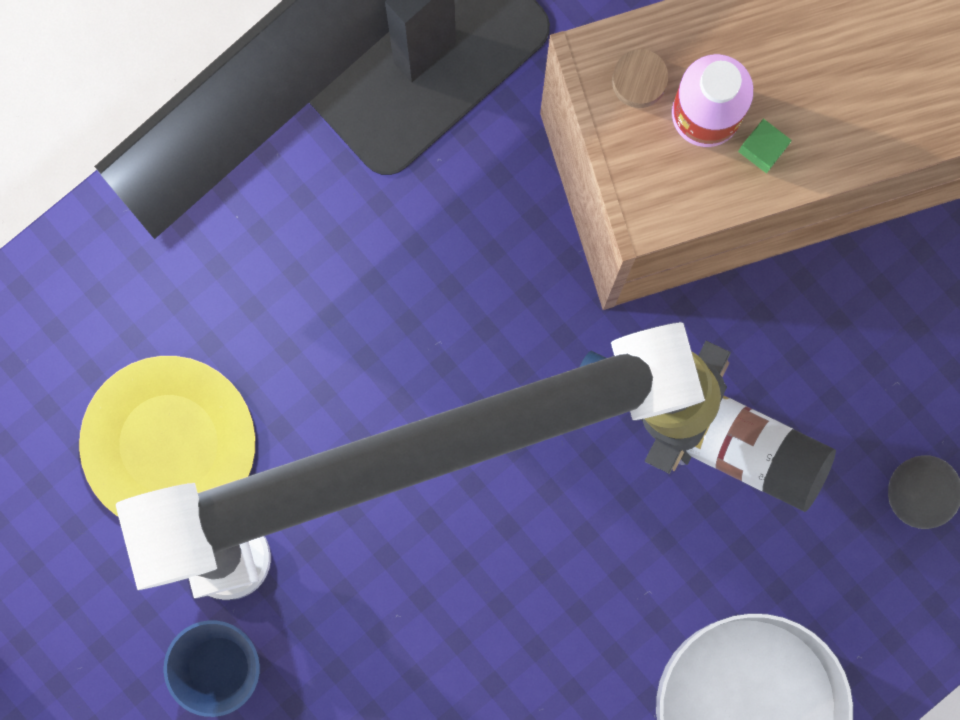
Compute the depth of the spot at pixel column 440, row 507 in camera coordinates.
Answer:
about 2.71 meters
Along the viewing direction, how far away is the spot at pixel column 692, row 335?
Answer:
about 2.72 meters
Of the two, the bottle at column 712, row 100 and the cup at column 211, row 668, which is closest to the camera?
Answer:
the bottle
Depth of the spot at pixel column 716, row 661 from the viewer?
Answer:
about 2.69 meters
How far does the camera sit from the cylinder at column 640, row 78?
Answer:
about 2.35 meters
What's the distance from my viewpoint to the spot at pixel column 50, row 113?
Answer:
about 3.47 meters
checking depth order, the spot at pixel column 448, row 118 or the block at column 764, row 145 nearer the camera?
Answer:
the block at column 764, row 145
